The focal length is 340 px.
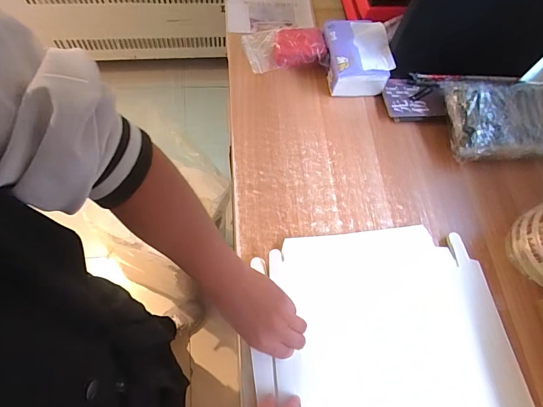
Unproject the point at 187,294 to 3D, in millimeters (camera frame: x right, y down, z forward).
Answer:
(-286, 310, 1176)

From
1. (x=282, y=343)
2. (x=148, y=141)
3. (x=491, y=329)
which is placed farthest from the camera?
(x=491, y=329)

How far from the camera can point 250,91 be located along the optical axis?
2.071 feet

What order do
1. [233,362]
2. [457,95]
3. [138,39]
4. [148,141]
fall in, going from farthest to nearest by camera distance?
[138,39] → [233,362] → [457,95] → [148,141]

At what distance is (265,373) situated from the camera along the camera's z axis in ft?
1.438

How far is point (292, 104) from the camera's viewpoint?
2.052 ft

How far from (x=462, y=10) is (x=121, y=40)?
1.291 m

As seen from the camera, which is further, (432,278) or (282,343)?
(432,278)

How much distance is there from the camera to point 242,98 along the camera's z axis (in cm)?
62.9

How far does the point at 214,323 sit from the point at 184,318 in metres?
0.110

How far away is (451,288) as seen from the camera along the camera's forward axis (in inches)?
20.11

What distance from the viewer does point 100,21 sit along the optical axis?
130.1cm

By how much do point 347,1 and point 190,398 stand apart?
1.348 metres

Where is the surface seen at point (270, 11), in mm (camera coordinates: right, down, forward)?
(-1, -452, 811)

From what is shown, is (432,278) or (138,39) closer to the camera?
(432,278)

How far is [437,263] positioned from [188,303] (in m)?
0.885

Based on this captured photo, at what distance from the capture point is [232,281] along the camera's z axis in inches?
14.98

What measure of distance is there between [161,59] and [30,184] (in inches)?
58.53

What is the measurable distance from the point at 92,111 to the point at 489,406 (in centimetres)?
57.1

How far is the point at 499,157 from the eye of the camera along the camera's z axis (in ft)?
1.954

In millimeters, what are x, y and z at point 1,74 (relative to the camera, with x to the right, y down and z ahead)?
(-154, -74, 197)

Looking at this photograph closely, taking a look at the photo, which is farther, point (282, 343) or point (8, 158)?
point (282, 343)

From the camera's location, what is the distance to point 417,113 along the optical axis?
2.076ft
